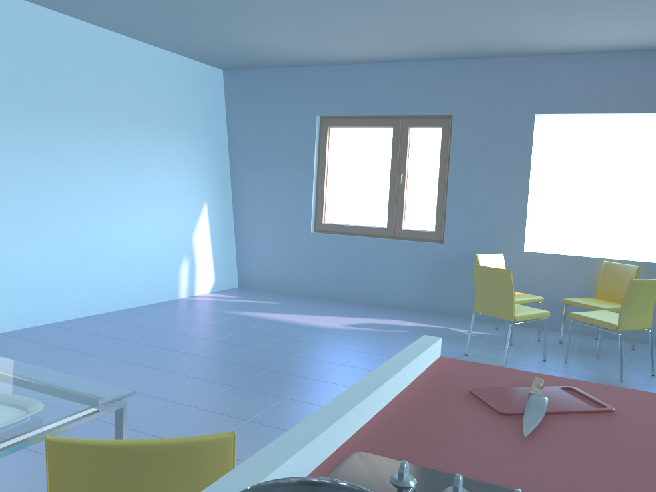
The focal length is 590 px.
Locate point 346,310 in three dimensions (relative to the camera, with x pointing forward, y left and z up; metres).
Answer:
(5.93, -0.18, -0.64)

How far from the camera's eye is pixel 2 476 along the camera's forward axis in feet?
7.56

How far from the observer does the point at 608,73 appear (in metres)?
5.14

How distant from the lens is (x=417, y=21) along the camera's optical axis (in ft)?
14.8

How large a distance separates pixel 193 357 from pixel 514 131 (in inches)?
139

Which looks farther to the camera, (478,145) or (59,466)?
(478,145)

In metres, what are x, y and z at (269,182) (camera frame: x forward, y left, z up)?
(6.65, 0.65, 0.71)

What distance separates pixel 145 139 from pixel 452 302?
3367 mm

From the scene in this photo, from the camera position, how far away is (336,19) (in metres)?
4.56

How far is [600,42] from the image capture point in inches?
190

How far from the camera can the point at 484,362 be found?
4.28 meters

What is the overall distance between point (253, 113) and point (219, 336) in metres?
3.02

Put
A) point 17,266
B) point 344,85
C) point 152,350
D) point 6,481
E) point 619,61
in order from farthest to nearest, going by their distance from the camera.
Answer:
point 344,85, point 619,61, point 17,266, point 152,350, point 6,481

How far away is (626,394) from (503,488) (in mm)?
644

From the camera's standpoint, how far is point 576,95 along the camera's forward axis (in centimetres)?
526

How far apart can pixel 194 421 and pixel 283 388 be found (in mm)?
692

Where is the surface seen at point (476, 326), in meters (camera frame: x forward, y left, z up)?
(5.48, -1.37, -0.75)

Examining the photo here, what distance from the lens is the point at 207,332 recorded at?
472 cm

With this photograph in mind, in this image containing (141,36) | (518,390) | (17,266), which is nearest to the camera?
(518,390)

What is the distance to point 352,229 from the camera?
6.32 meters

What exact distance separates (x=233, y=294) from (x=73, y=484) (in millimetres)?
5398

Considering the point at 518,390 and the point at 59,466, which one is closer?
the point at 59,466

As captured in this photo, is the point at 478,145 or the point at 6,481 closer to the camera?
the point at 6,481
